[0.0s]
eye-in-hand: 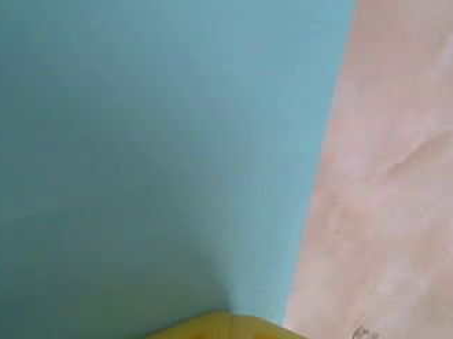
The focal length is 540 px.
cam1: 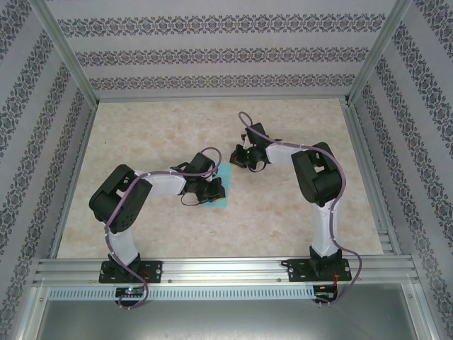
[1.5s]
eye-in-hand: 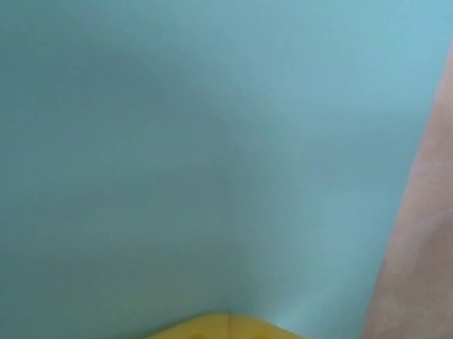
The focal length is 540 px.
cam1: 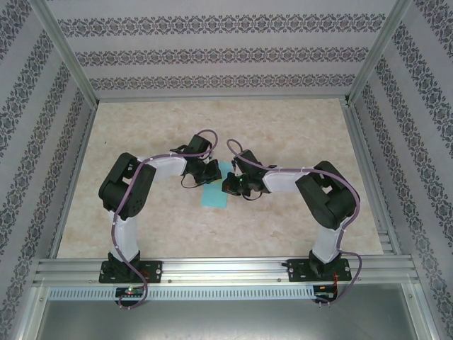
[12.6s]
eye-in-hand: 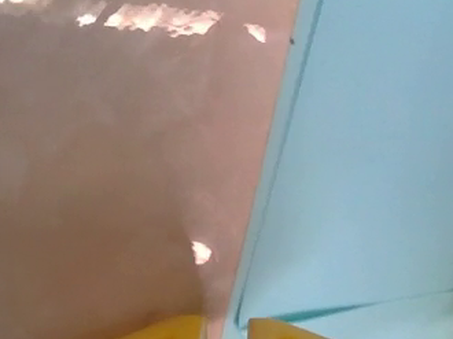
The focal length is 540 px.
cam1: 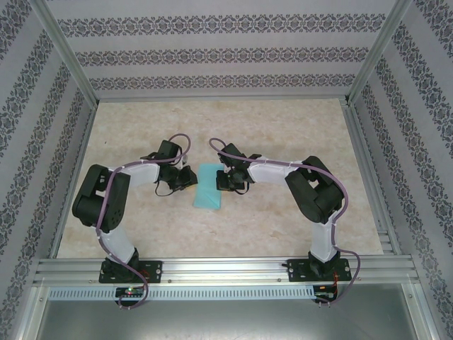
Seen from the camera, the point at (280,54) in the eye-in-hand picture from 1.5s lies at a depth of 8.0 cm.
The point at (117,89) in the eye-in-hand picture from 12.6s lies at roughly 7.6 cm from the camera.
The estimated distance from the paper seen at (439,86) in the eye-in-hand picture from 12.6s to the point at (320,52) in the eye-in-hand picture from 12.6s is 3.7 cm.
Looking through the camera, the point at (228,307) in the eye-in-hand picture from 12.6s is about 10.3 cm away.
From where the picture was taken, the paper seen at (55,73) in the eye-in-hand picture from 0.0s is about 5.8 cm away.
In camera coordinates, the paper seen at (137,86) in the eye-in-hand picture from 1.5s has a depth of 6.8 cm.
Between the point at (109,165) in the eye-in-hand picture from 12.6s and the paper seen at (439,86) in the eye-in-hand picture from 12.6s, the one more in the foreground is the point at (109,165) in the eye-in-hand picture from 12.6s.
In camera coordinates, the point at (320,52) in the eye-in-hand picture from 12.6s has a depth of 9.4 cm.
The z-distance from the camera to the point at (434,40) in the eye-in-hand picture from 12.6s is 10.9 cm.
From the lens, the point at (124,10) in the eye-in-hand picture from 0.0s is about 6.0 cm away.
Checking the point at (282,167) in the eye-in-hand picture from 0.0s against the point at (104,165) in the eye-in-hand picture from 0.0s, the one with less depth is the point at (104,165) in the eye-in-hand picture from 0.0s.
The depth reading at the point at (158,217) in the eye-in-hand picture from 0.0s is 7.5 cm.
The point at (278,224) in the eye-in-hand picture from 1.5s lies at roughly 9.3 cm from the camera.
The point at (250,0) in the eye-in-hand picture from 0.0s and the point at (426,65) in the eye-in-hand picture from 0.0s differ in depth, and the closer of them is the point at (250,0) in the eye-in-hand picture from 0.0s.
